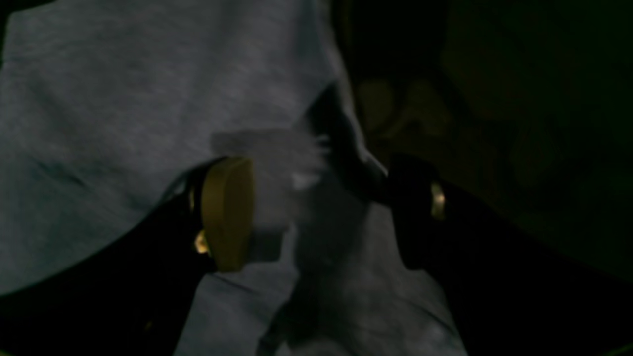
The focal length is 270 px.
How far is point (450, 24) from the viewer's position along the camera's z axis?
0.410ft

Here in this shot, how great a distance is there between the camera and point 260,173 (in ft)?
0.445

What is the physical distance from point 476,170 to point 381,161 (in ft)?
0.159

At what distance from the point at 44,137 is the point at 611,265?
0.959 feet

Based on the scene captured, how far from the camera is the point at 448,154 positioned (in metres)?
0.133

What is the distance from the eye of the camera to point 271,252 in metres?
0.144

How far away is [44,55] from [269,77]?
0.347 ft

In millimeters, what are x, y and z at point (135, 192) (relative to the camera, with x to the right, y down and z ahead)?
(-92, 7, 137)

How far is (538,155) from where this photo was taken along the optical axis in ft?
0.435

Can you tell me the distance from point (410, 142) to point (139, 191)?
0.137m

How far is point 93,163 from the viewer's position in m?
0.132

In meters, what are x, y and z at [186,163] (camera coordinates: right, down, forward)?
(-0.065, -0.007, 0.135)

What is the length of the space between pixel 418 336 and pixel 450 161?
0.092 m

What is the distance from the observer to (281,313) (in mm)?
148

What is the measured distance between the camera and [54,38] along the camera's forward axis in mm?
123

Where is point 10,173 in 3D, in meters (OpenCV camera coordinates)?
(-0.154, -0.002, 0.133)

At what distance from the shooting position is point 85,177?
5.27 inches
